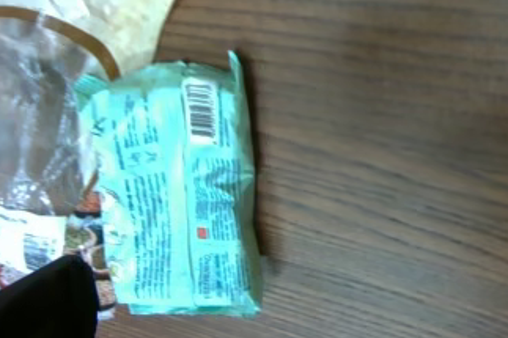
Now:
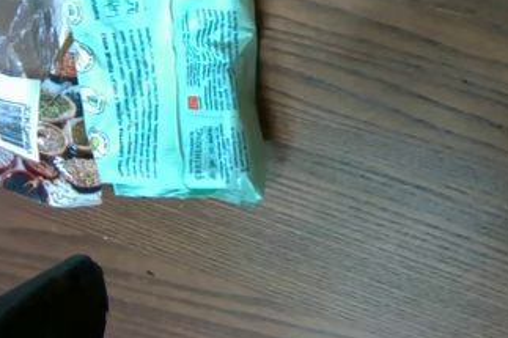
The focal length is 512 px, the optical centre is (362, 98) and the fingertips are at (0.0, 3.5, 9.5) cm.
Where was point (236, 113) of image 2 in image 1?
[240, 242]
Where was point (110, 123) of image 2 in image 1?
[129, 252]
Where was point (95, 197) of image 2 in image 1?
[108, 313]
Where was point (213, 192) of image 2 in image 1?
[219, 309]
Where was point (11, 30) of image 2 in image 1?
[44, 177]
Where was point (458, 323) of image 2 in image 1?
out of view
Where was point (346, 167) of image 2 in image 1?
[332, 277]
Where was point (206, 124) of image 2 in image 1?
[214, 252]
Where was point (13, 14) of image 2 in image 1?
[46, 163]
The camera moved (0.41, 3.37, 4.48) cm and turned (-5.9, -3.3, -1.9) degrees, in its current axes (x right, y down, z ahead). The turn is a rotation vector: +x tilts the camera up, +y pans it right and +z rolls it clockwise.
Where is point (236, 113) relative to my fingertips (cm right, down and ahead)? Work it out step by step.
In image 1: (240, 242)
Lens distortion: small
Corrected for the turn = (240, 242) rotated by (5.9, 3.3, 1.9) degrees = (270, 182)
Parallax in y = 182 - 113 = 69 px
Pixels from centre = 182 - 98 = 84 px
Depth = (focal length × move down - pixels from centre × move ahead) / parallax = (512 × 3.37 - 84 × 4.48) / 69 = (1725.44 - 376.32) / 69 = 1349.12 / 69 = 19.6 cm
Right of the camera = (x - centre x) × depth / focal length = (236 - 362) × 19.6 / 512 = -4.8 cm
Down from the camera = (y - centre y) × depth / focal length = (113 - 98) × 19.6 / 512 = 0.6 cm
Offset = (right, down, depth) - fingertips = (-4.8, 0.6, 19.6) - (0.0, 3.5, 9.5) = (-4.8, -2.9, 10.1) cm
Would the fingertips close on that exact spot? no
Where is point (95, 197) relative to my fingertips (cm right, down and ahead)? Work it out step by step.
In image 1: (108, 313)
Lens distortion: small
Corrected for the turn = (108, 313) rotated by (5.9, 3.3, 1.9) degrees = (146, 241)
Parallax in x = 146 - 95 = 51 px
Pixels from centre = 146 - 362 = -216 px
Depth = (focal length × move right - pixels from centre × move ahead) / parallax = (512 × 0.41 - (-216) × 4.48) / 51 = (209.92 - (-967.68)) / 51 = 1177.6 / 51 = 23.1 cm
Right of the camera ≈ -12.2 cm
Down from the camera ≈ 4.5 cm
Offset = (right, down, depth) - fingertips = (-12.2, 4.5, 23.1) - (0.0, 3.5, 9.5) = (-12.2, 1.0, 13.6) cm
Would the fingertips close on that exact spot? no
